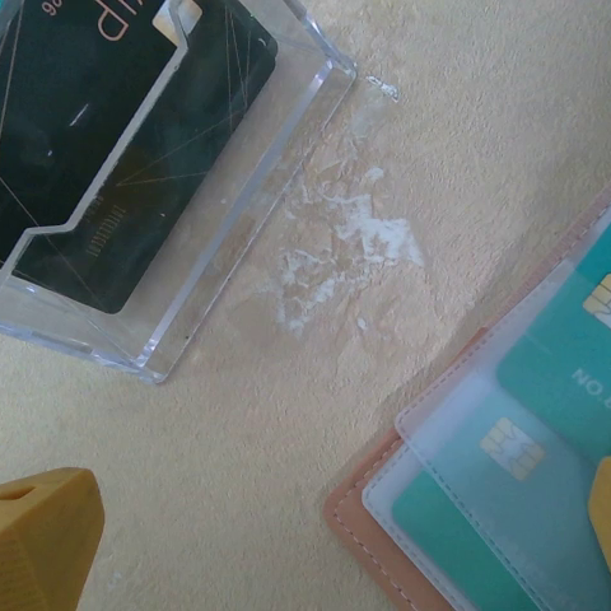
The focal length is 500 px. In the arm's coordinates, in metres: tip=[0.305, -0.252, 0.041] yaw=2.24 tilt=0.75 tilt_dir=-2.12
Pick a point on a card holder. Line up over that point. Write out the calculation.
Card holder: pixel (362, 516)
Going straight down, the gripper lands at: (372, 472)
Offset right in the image ≈ -0.002 m
Offset up in the image ≈ -0.010 m
Image right, in the arm's axes = (cos(yaw), sin(yaw)) = (cos(2.24), sin(2.24)) = (-0.620, 0.784)
Image up, in the arm's axes = (-sin(yaw), cos(yaw)) = (-0.784, -0.620)
Move = offset right × image right + offset up × image up = -0.002 × (-0.620, 0.784) + (-0.010) × (-0.784, -0.620) = (0.009, 0.005) m
Target = tip + move = (0.305, -0.252) + (0.009, 0.005) = (0.314, -0.247) m
Distance to move = √(0.009² + 0.005²) = 0.010 m
Lined up already (within 0.02 m)? 0.010 < 0.02, so yes
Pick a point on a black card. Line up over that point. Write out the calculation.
Black card: pixel (88, 140)
Going straight down, the gripper lands at: (372, 472)
Offset right in the image ≈ -0.059 m
Offset up in the image ≈ 0.076 m
Image right, in the arm's axes = (cos(yaw), sin(yaw)) = (cos(2.24), sin(2.24)) = (-0.620, 0.784)
Image up, in the arm's axes = (-sin(yaw), cos(yaw)) = (-0.784, -0.620)
Move = offset right × image right + offset up × image up = -0.059 × (-0.620, 0.784) + 0.076 × (-0.784, -0.620) = (-0.023, -0.093) m
Target = tip + move = (0.305, -0.252) + (-0.023, -0.093) = (0.282, -0.345) m
Distance to move = √((-0.023)² + (-0.093)²) = 0.096 m
Lined up already (within 0.02 m)? 0.096 ≥ 0.02, so no
